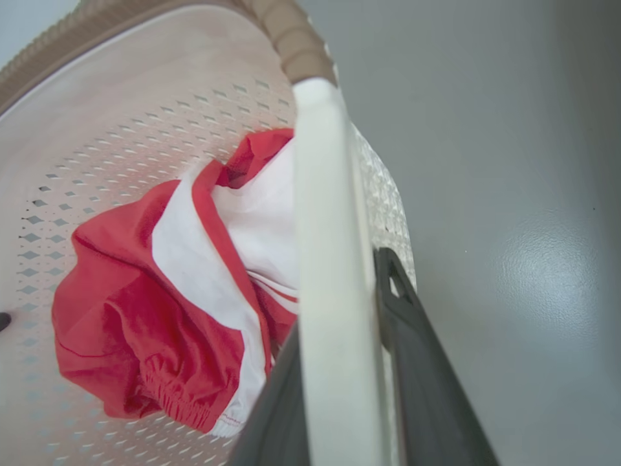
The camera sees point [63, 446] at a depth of 8.7 inches.
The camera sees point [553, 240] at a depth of 7.3 inches.
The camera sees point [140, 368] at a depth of 8.0 inches.
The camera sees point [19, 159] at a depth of 7.3 inches.
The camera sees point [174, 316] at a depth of 8.2 inches.
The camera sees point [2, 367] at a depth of 8.8 inches.
